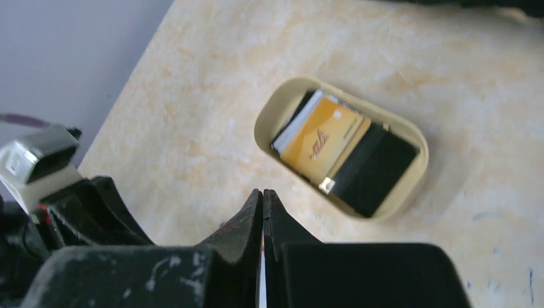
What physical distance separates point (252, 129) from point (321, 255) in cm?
36.5

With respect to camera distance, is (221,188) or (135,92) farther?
(135,92)

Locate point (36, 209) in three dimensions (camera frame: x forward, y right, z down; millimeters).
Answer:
(236, -203, 46)

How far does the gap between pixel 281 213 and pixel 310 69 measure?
29.8 cm

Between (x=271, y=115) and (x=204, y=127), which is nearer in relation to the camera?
(x=271, y=115)

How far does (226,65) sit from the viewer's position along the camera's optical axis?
1.514 feet

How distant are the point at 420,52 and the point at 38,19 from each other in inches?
25.55

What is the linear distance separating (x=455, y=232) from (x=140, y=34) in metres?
0.697

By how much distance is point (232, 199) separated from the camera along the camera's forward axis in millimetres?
378

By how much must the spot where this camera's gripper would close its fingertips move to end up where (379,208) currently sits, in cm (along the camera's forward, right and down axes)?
(11.6, 10.7, 3.0)

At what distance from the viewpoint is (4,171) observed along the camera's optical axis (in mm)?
226

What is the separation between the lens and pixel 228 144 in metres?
0.410

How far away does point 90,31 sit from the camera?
56.8 cm

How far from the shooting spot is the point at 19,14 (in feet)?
1.617

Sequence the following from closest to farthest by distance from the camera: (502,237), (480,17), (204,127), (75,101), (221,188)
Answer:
(502,237), (480,17), (221,188), (204,127), (75,101)

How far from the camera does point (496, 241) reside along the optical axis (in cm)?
22.2

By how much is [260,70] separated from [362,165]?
0.225 metres

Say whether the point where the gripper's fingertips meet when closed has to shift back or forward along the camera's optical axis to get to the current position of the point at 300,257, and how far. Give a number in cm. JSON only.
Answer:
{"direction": "back", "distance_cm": 11.6}

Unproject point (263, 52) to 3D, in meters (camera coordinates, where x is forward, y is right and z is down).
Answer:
(0.423, -0.013, -0.158)

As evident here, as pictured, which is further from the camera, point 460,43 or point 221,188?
point 221,188

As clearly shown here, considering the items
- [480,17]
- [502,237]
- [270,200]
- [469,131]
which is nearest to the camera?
[270,200]

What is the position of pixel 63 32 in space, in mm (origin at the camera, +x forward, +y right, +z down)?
(541, -413, -244)

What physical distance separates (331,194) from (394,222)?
0.065 metres

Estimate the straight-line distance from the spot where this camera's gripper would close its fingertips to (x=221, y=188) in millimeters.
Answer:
256

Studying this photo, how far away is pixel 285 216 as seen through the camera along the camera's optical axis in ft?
0.338

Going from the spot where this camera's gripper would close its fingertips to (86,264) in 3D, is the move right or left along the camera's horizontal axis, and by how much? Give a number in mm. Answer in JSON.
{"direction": "left", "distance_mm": 18}

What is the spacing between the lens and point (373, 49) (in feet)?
1.071
